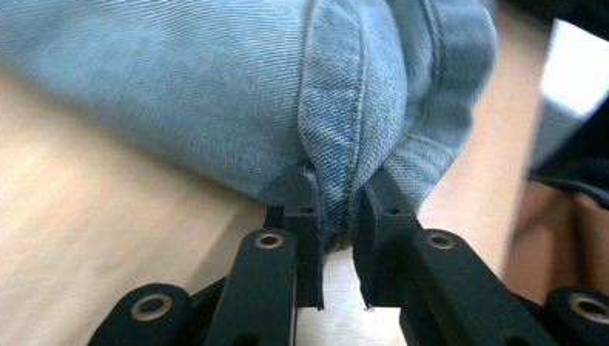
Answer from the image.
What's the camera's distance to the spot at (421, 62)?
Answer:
Approximately 10.1 cm.
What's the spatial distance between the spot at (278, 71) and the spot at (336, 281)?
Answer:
Approximately 7.5 cm.
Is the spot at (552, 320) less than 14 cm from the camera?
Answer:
Yes.
